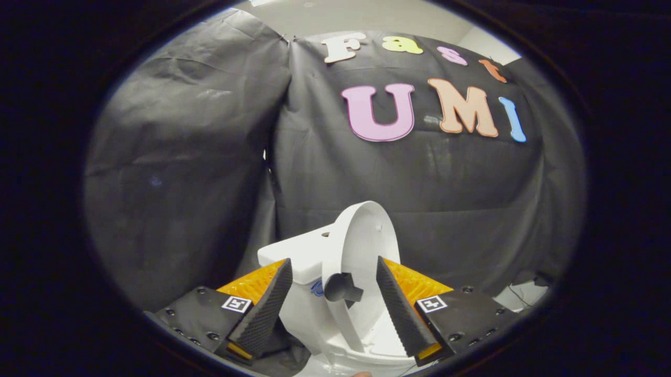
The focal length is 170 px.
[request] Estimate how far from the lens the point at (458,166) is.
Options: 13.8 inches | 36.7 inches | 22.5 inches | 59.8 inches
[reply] 22.5 inches
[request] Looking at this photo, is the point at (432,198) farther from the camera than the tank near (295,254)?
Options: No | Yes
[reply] Yes
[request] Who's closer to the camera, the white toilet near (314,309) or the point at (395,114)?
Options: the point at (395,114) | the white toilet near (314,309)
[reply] the white toilet near (314,309)
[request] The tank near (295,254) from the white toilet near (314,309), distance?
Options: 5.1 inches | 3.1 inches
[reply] 5.1 inches
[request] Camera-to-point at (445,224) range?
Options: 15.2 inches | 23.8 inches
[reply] 23.8 inches
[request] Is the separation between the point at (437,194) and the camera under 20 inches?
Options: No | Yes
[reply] No
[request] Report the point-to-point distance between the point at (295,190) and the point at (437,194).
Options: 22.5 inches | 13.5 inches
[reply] 22.5 inches
